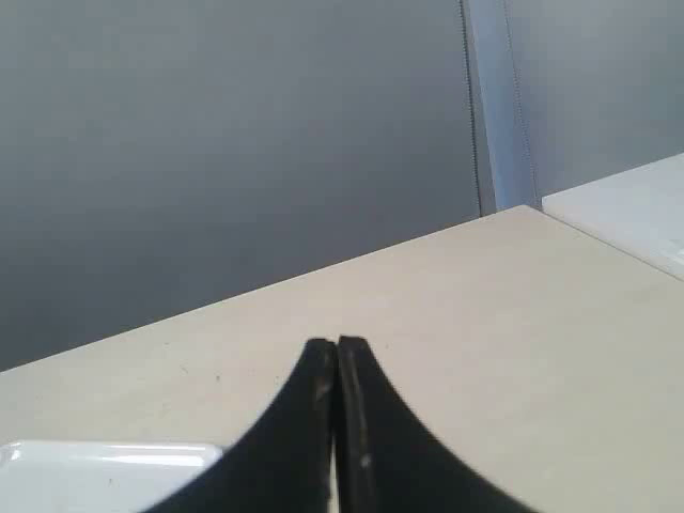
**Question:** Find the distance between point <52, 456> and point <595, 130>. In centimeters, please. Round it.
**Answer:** 83 centimeters

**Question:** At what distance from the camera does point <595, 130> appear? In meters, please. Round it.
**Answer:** 0.84 meters

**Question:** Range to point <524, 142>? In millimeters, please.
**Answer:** 956 millimeters

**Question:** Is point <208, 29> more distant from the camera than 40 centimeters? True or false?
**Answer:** true

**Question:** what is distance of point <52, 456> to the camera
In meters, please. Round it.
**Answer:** 0.46 meters

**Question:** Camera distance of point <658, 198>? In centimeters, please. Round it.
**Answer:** 64 centimeters

